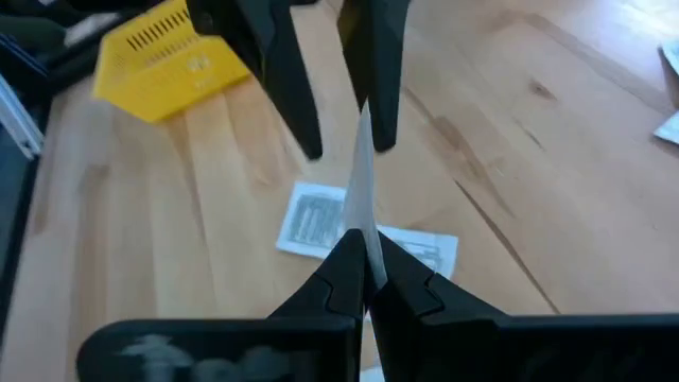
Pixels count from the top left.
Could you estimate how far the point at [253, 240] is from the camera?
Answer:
0.244 metres
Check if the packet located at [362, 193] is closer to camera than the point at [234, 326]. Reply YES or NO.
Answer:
NO
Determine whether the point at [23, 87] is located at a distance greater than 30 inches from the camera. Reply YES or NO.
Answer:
NO
